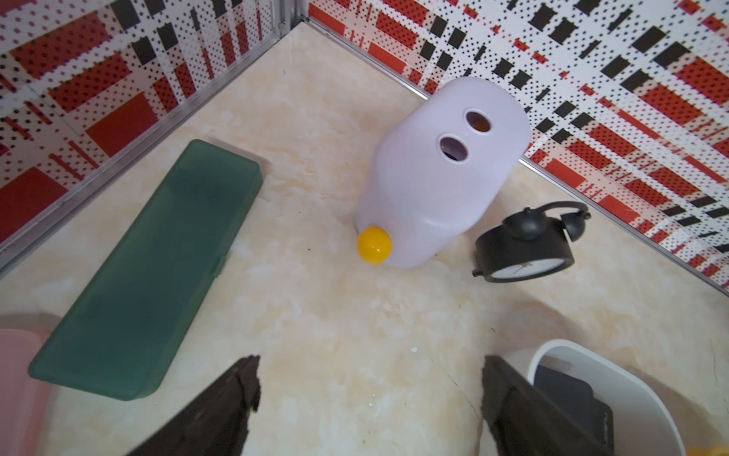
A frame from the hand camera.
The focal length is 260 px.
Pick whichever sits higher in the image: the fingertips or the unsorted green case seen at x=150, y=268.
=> The unsorted green case seen at x=150, y=268
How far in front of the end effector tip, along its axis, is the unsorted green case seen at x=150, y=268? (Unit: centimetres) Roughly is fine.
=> Around 10 cm
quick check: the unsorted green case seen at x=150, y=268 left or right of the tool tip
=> Left
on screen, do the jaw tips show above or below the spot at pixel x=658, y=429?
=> Above
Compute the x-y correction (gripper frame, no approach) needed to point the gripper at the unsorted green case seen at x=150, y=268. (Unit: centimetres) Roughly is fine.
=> 17 cm left, then 3 cm down
